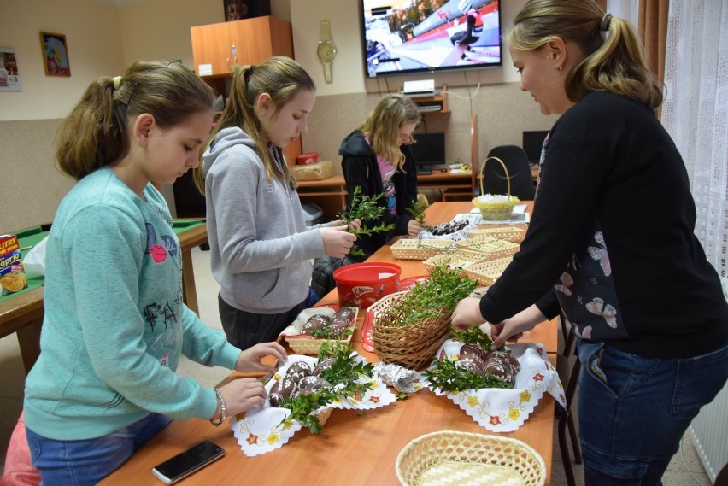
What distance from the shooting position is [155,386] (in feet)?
3.35

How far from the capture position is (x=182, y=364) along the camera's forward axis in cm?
346

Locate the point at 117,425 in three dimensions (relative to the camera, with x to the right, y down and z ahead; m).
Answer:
(-0.48, 0.35, 1.07)

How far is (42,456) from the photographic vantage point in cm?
106

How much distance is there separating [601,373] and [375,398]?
47cm

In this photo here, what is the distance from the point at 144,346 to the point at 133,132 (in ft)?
1.35

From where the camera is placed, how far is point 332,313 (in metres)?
1.70

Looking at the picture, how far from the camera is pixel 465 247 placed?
241 cm

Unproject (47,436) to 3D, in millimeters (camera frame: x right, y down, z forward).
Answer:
(-598, 365, 1046)

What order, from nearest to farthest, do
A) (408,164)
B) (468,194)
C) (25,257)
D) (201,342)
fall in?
1. (201,342)
2. (25,257)
3. (408,164)
4. (468,194)

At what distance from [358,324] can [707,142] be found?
1279mm

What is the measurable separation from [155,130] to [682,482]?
2.24m

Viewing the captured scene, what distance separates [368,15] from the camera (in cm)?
586

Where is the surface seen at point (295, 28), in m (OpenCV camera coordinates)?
(-0.78, -2.43, 6.27)

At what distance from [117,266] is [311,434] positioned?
1.68 feet

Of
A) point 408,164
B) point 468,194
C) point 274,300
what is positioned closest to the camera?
point 274,300

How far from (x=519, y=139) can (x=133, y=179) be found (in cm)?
539

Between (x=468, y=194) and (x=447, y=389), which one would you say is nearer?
(x=447, y=389)

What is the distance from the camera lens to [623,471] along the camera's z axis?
114 centimetres

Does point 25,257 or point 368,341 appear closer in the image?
point 368,341

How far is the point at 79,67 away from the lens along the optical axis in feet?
21.7

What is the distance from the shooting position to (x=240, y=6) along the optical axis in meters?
6.14

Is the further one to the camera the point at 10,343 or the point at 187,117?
the point at 10,343
